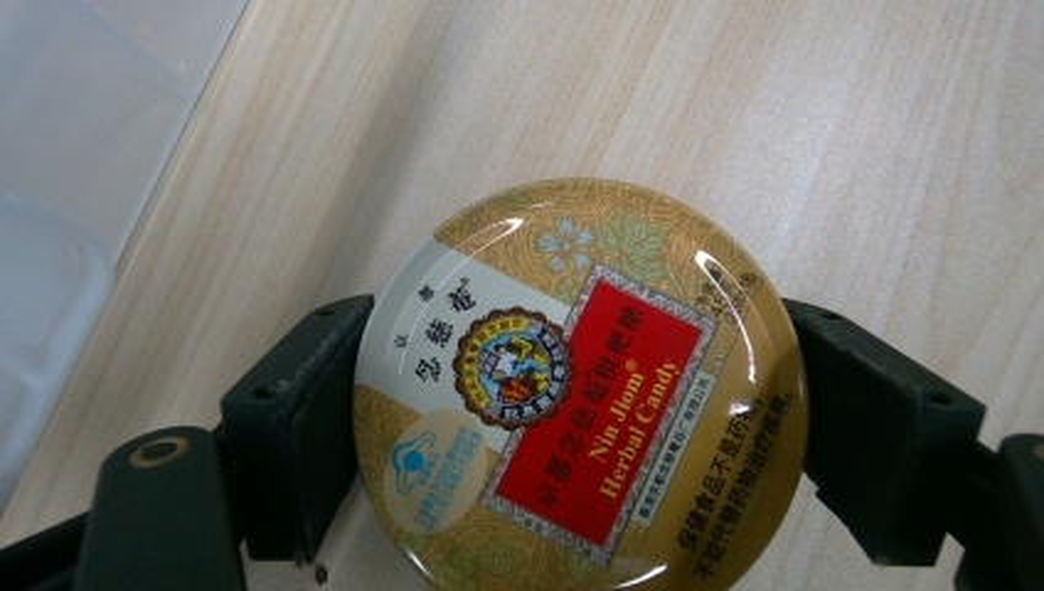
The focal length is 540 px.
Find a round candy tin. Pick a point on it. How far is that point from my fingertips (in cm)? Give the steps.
Where the fingertips would meet: at (567, 331), depth ≈ 11.4 cm
Round candy tin: at (582, 402), depth ≈ 7.7 cm
Forward = object depth − fingertip depth = 7.7 − 11.4 = -3.7 cm
Right of the fingertips ≈ -0.1 cm
Down from the fingertips ≈ 0.8 cm
Straight-line distance = √(forward² + right² + down²) = √((-3.7)² + (-0.1)² + 0.8²) = 3.8 cm
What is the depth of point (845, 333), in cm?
8.1
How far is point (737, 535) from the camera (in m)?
0.076
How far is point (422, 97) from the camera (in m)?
0.111
